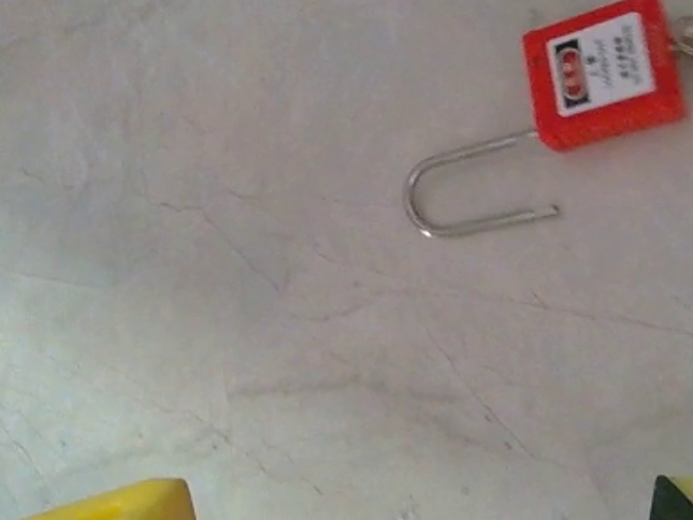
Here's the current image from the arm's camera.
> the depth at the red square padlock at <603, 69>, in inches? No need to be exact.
about 9 inches
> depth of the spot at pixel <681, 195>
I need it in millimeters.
about 218 millimeters
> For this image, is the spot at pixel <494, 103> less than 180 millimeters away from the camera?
no
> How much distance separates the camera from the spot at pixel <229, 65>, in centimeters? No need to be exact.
about 33 centimeters
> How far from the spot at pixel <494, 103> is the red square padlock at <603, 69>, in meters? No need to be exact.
about 0.05 meters
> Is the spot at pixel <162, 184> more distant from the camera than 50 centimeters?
no
